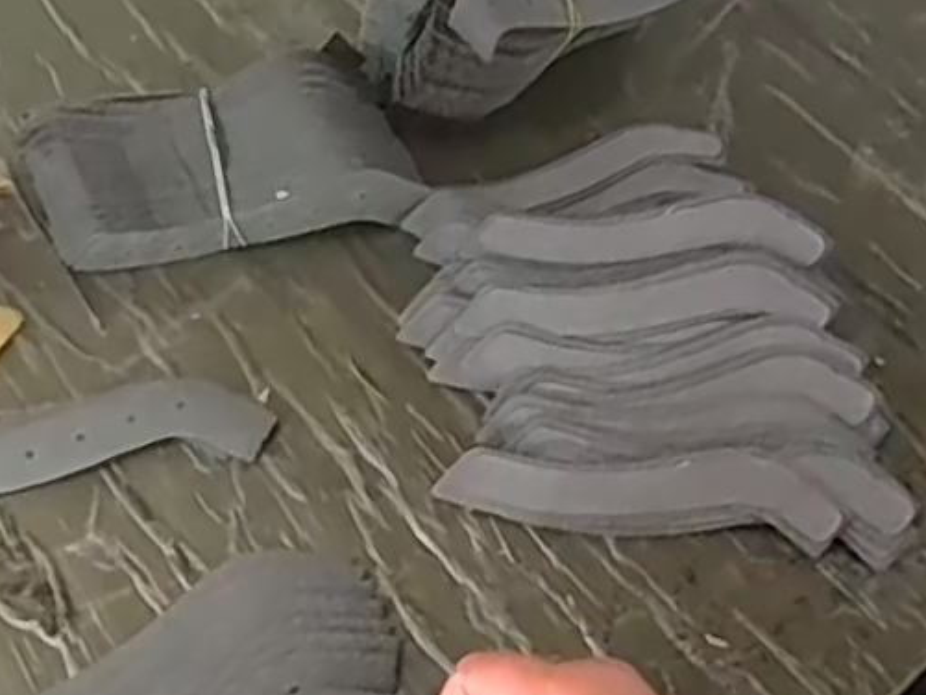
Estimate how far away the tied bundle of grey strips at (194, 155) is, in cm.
50.8
